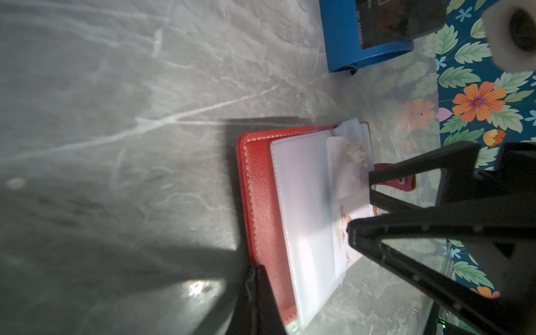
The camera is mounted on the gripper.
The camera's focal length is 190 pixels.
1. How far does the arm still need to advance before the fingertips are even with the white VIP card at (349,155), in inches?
Roughly 2.6 in.
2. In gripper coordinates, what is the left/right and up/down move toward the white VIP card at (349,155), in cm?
Move 6.6 cm right and 3.2 cm up.
